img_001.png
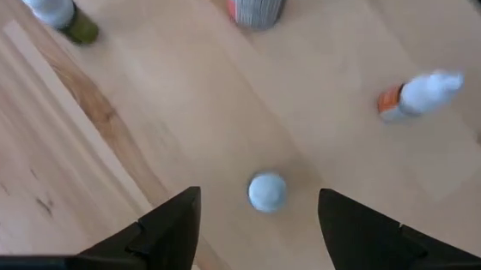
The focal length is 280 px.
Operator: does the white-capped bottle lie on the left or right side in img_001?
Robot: Right
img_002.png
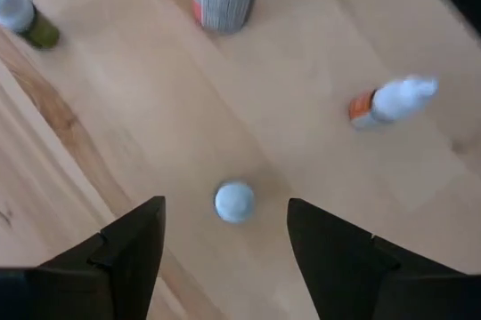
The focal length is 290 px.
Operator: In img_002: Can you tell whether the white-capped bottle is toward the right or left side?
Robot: Right
